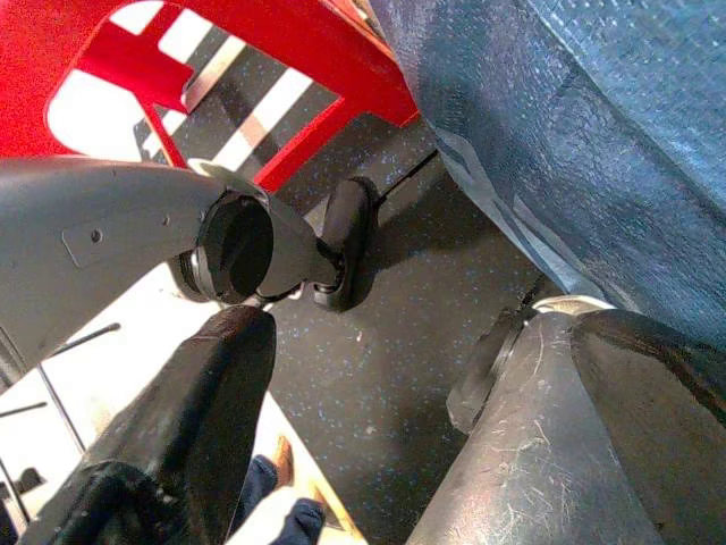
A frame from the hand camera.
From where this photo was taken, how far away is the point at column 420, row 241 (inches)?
approximately 25.2 in
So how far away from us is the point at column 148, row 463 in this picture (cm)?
approximately 5.8 cm
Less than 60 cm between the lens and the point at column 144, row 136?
no
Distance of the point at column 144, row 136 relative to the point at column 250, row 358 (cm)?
approximately 91.8 cm
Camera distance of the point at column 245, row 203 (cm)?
approximately 32.1 cm
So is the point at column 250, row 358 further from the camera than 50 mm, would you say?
yes
